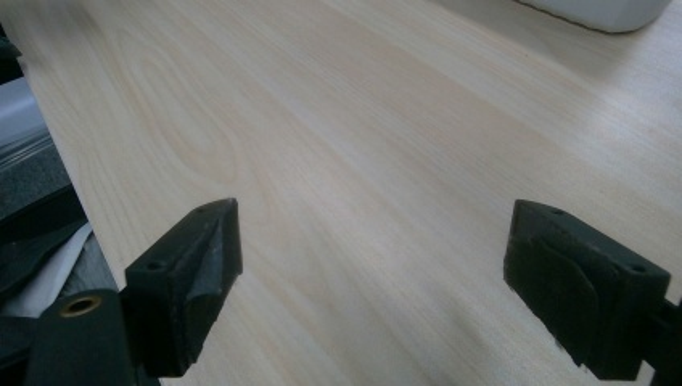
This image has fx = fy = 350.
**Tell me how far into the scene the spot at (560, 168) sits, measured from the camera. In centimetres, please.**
15.8 cm

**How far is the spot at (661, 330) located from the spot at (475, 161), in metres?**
0.111 m

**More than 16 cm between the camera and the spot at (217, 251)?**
no

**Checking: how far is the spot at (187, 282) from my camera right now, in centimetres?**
6.8 cm

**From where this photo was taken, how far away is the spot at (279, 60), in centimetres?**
21.6 cm

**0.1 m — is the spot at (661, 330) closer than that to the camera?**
yes

